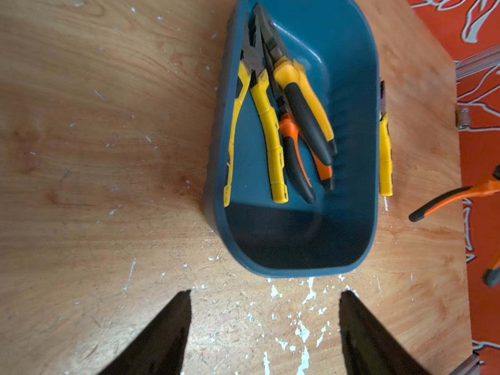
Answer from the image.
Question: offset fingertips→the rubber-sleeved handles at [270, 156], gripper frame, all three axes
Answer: It needs 0.9 centimeters right, 1.6 centimeters up and 13.4 centimeters forward.

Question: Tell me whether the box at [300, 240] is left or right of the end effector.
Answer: Should be right.

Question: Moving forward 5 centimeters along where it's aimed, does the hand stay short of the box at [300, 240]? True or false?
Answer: true

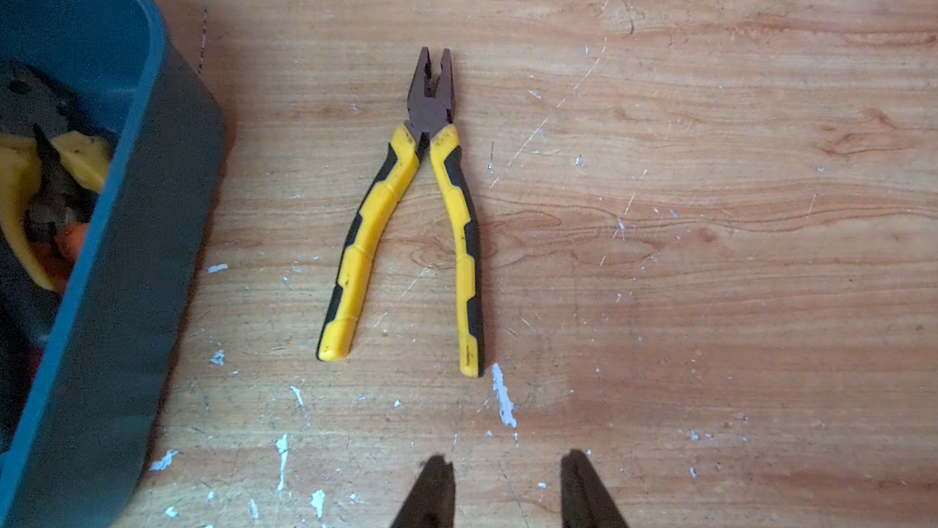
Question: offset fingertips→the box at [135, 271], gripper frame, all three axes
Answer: It needs 15.1 centimeters left, 0.9 centimeters up and 7.6 centimeters forward.

